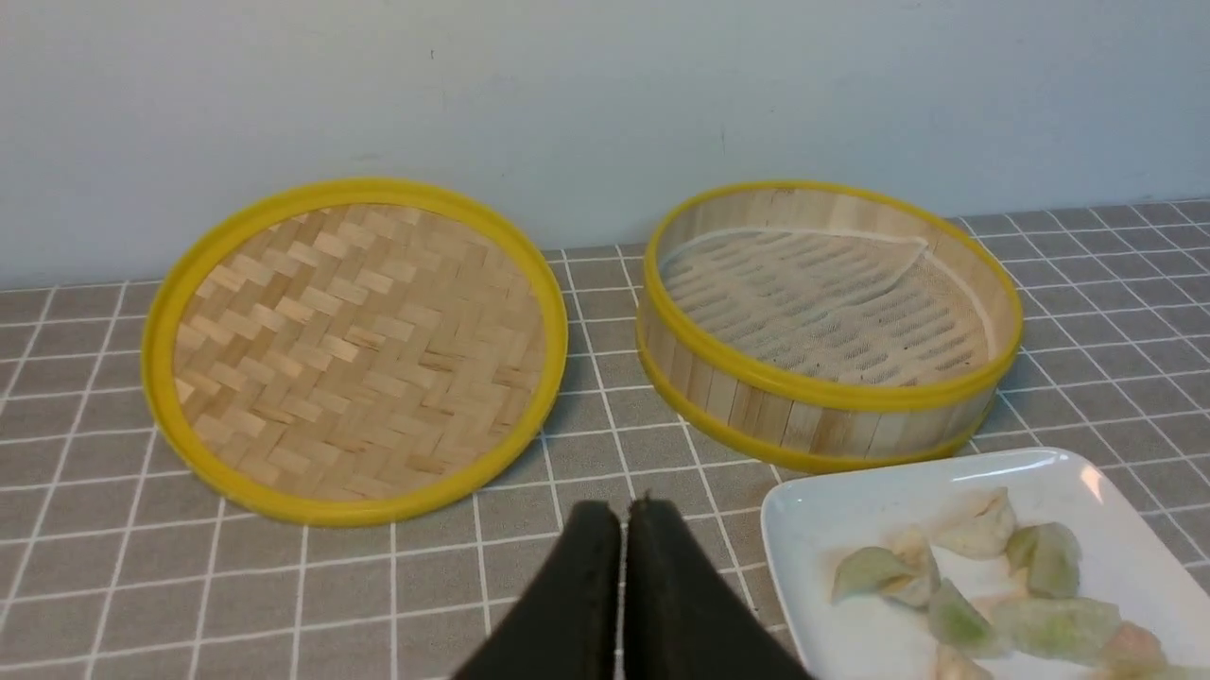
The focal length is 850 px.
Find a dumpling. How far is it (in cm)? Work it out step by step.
Position in the image: (976, 536)
Endpoints: (956, 554), (1012, 510)
Size in the image = √((1012 - 956)² + (554 - 510)²) = 71 px
Actual size ≈ 4.1 cm
Distance = focal length × actual size / size in the image = 850 × 4.1 / 71 = 49.1 cm
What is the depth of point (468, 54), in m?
0.613
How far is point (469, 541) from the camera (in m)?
0.486
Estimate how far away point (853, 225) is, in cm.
69.9
